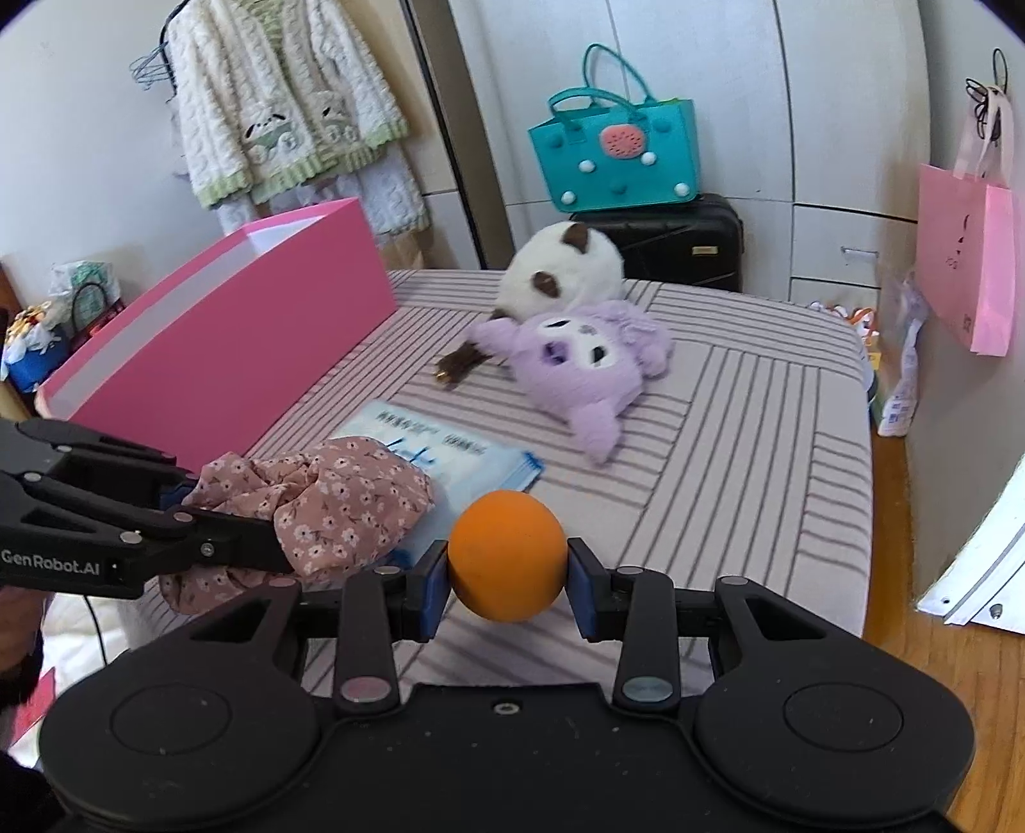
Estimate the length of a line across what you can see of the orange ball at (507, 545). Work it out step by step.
True span ≈ 3.9 cm
Edges: (507, 491), (507, 621)
Span in pixels = 621 - 491 = 130 px
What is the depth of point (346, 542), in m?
0.153
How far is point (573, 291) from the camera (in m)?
0.273
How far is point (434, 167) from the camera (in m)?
1.183
